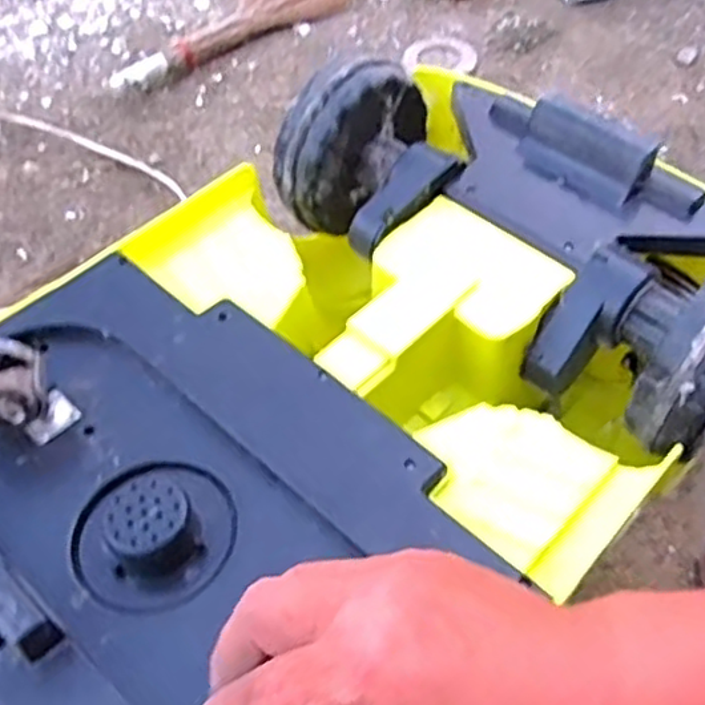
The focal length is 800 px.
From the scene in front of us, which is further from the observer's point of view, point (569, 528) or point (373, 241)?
point (373, 241)

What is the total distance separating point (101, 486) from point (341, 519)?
0.165 meters

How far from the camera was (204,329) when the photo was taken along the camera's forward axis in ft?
1.982

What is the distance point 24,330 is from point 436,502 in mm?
339

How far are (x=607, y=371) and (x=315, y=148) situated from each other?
0.355 m

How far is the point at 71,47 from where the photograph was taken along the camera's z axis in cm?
157.2

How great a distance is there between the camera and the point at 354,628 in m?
0.259

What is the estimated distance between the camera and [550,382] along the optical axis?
64.8 cm

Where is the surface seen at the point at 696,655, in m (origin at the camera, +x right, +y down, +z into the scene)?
(0.110, 0.097, 0.251)

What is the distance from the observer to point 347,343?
1.987ft

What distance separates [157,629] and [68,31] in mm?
1443

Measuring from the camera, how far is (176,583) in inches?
20.23

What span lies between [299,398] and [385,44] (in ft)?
3.963

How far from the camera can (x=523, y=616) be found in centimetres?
27.3

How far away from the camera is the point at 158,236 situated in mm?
672

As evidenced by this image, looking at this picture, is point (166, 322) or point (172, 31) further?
point (172, 31)

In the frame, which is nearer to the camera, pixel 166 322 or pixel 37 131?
pixel 166 322

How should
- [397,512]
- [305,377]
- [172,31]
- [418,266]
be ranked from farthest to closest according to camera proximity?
[172,31], [418,266], [305,377], [397,512]

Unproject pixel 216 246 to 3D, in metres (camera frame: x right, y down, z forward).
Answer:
(-0.113, -0.088, 0.672)

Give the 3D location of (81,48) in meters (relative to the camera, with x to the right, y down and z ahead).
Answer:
(-0.516, -0.581, 1.560)

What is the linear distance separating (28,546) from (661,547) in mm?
706

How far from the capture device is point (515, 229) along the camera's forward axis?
68.8cm

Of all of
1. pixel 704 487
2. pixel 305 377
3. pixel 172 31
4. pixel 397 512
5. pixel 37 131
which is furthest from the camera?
pixel 172 31
